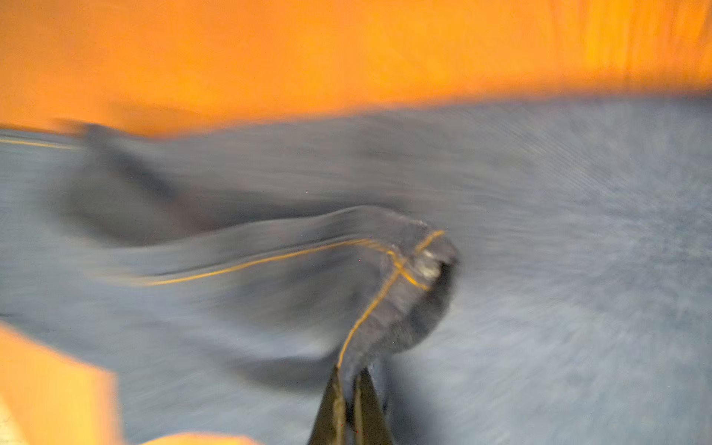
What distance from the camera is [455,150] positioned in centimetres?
9.8

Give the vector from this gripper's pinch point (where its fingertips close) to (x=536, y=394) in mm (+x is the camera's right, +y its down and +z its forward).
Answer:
(81, 15, 13)

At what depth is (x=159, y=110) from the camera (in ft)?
0.420

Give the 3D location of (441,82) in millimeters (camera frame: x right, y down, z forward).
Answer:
(34, -52, 94)

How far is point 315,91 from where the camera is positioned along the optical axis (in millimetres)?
106

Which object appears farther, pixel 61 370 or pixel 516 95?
pixel 61 370

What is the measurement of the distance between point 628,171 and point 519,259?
4.4 cm

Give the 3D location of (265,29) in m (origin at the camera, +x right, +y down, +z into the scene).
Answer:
(-0.036, -0.079, 0.105)

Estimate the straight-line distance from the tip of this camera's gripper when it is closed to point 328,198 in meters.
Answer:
0.069

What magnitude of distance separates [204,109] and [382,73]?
0.087 meters

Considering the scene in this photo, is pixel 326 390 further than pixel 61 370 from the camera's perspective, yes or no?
No

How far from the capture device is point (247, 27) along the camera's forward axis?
107mm

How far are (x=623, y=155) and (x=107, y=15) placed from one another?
0.228 metres

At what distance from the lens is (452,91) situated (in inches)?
3.68

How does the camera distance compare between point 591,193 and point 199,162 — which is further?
point 199,162

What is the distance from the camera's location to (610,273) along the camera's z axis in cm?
9.3

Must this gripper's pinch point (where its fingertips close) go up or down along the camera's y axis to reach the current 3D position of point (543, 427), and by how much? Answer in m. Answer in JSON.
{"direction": "down", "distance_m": 0.029}

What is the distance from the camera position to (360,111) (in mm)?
104

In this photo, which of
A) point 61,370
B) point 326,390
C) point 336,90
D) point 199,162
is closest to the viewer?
point 326,390

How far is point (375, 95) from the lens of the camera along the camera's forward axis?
10.1 cm

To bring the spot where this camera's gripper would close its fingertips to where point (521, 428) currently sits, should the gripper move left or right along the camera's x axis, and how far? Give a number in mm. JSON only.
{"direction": "right", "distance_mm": 77}

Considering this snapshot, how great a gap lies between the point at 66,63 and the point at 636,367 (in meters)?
0.301

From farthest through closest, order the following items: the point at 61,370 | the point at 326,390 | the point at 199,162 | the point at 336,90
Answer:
the point at 61,370, the point at 199,162, the point at 336,90, the point at 326,390

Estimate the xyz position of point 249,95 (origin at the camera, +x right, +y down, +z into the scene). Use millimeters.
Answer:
(-46, -58, 114)

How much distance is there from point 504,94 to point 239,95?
0.363ft

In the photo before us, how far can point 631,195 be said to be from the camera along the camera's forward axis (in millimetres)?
87

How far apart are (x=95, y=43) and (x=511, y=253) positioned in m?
0.222
